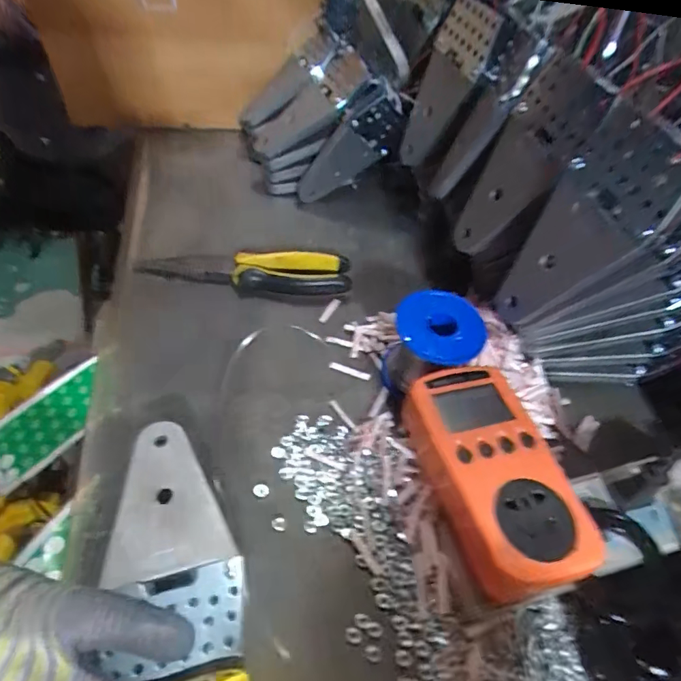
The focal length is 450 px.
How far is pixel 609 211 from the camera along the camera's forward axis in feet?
0.807

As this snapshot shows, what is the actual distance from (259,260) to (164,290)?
0.293ft

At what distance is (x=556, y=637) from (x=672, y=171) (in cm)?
24.7

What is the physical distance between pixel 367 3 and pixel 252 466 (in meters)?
0.405

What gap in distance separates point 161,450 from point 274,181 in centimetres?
33.6

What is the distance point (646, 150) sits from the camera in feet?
0.737

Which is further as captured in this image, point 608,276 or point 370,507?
point 370,507

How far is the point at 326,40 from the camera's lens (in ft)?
1.595

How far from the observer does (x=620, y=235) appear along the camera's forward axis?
23.7cm

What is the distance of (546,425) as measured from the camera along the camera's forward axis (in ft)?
1.074

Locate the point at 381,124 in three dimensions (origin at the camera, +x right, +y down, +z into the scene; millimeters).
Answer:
(39, -207, 432)

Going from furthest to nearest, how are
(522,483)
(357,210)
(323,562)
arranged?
(357,210) → (323,562) → (522,483)

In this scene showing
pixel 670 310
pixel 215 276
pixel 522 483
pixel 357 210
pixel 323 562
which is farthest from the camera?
pixel 357 210

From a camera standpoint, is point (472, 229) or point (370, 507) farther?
point (472, 229)

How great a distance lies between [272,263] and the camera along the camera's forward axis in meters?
0.414

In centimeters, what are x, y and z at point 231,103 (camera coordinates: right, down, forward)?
(-15.8, -34.4, 65.3)

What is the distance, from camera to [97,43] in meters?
0.484

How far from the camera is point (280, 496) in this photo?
0.286 metres

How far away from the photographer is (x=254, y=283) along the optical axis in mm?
397

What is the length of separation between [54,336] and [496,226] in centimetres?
144.2

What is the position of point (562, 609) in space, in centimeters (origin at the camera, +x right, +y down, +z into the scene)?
(12.6, 15.3, 25.7)

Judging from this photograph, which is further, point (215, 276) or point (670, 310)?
point (215, 276)

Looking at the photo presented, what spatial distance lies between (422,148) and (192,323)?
0.267 metres
